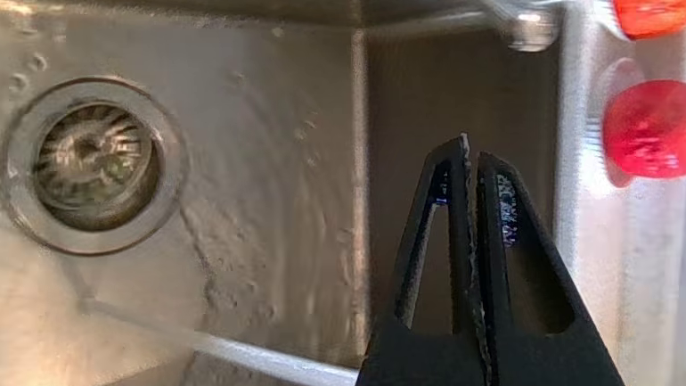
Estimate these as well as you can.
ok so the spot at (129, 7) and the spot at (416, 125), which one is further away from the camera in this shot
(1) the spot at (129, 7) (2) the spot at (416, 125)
(2) the spot at (416, 125)
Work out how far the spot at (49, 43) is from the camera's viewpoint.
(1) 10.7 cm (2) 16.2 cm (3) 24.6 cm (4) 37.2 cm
(4) 37.2 cm
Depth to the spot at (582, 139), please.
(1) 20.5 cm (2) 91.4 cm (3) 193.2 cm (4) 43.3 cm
(4) 43.3 cm
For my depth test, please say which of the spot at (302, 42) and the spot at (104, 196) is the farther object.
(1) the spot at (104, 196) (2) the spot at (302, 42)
(2) the spot at (302, 42)
